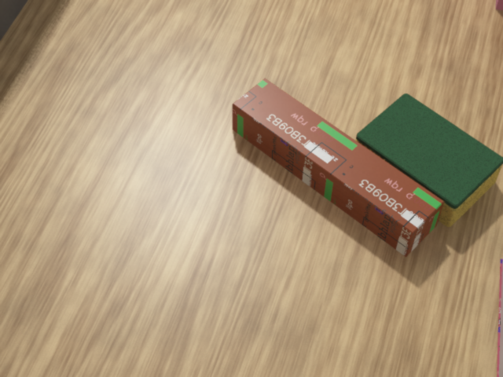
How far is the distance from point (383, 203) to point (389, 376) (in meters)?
0.14

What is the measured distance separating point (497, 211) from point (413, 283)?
0.11 m

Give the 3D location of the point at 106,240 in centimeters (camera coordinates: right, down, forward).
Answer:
(-12.1, 4.4, 75.6)

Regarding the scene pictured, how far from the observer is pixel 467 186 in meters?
0.75

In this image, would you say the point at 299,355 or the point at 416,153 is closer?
the point at 299,355

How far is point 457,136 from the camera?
0.78 meters

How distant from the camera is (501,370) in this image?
2.241ft

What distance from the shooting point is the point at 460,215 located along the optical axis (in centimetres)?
76.7

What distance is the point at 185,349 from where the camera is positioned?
69.9 centimetres

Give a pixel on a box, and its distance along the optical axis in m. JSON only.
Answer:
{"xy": [337, 166], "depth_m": 0.758}

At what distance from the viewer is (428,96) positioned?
0.85 meters

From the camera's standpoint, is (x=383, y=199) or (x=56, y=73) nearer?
(x=383, y=199)

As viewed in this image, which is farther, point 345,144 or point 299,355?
point 345,144

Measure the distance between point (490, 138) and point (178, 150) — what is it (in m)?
0.28

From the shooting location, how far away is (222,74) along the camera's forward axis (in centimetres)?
86.9

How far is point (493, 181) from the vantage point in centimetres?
78.5

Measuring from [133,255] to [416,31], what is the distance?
37.3 centimetres

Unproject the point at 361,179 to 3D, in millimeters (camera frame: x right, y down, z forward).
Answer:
(91, -7, 750)
